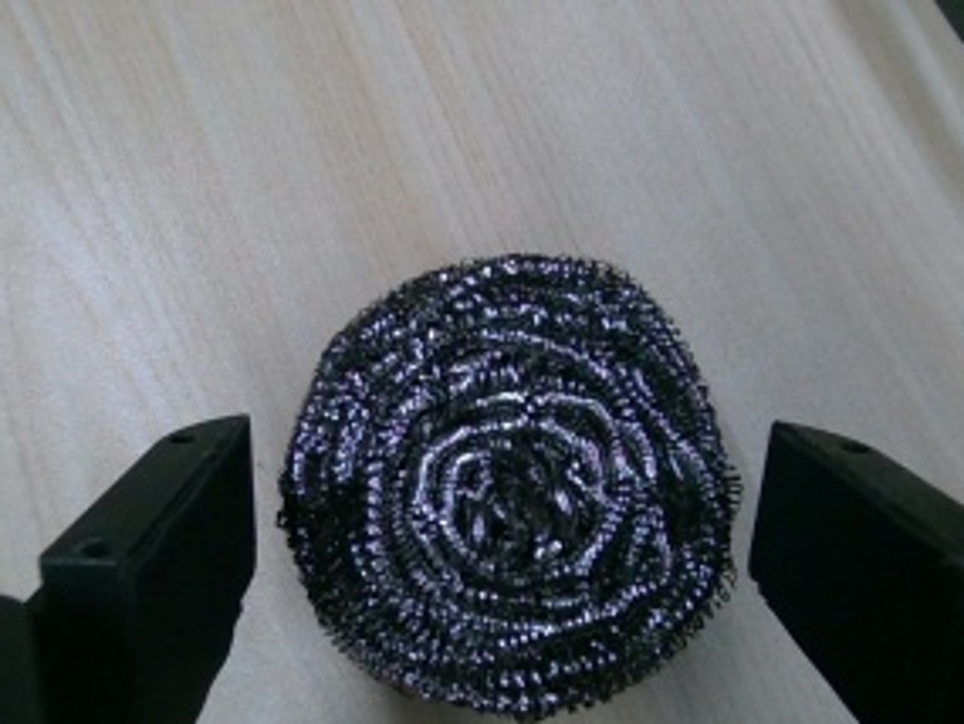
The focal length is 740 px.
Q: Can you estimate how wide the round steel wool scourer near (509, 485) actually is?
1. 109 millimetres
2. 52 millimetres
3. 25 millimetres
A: 2
